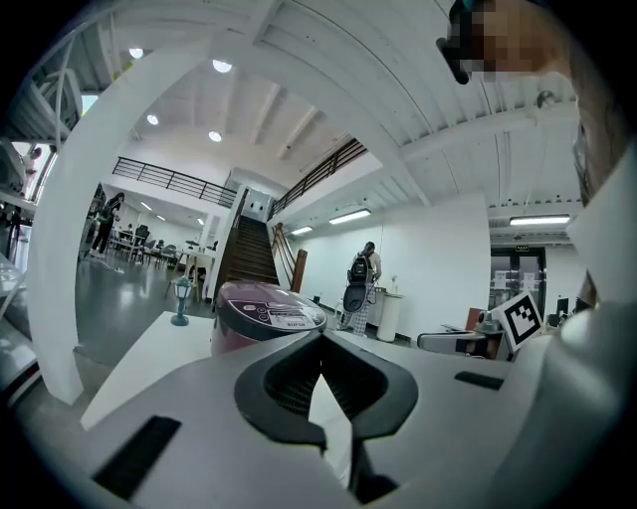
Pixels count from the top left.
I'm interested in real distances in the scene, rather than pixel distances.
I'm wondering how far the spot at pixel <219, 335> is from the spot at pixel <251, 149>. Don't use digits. eight hundred twenty-eight centimetres
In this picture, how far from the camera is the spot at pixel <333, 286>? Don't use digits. three hundred eighty-three centimetres
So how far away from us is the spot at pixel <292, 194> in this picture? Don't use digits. five hundred thirteen centimetres
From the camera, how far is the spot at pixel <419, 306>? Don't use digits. two hundred twelve centimetres
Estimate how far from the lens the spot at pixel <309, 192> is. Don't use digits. three hundred fifty centimetres
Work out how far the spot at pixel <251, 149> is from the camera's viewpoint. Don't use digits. five hundred eighty-nine centimetres
